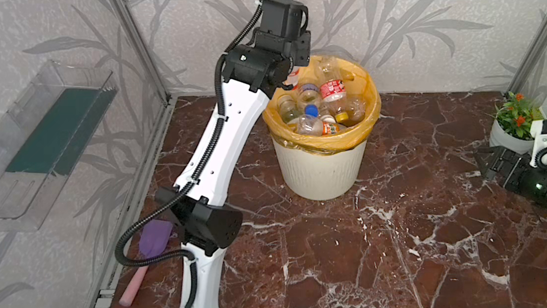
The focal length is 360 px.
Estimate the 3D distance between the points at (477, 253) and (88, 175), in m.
0.971
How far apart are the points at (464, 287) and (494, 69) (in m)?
0.705
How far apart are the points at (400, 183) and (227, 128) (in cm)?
62.8
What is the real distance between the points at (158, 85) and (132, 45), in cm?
17.2
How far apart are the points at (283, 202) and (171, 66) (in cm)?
58.1
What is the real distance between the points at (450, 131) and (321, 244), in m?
0.541
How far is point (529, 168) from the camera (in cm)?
63.3
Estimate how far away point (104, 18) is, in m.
0.954
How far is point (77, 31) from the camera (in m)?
0.851
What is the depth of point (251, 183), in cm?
101.9
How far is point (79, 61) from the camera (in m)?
0.857
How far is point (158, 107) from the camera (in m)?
1.258
